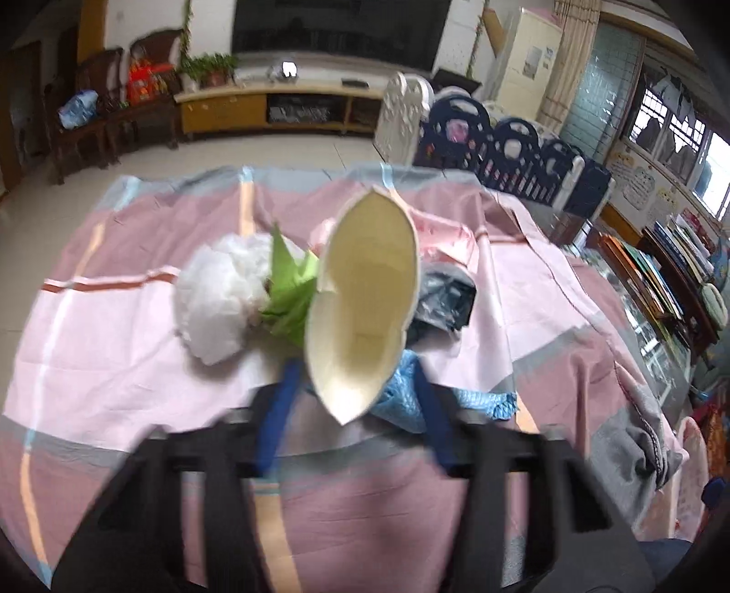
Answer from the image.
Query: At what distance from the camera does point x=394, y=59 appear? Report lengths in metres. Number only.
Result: 1.717
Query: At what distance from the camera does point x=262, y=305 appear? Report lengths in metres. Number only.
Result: 0.158
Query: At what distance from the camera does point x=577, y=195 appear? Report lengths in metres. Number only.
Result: 1.463
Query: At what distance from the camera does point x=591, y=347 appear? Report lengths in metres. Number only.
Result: 0.213
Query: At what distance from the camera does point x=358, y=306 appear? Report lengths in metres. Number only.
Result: 0.103
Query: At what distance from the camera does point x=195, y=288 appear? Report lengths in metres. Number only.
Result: 0.145
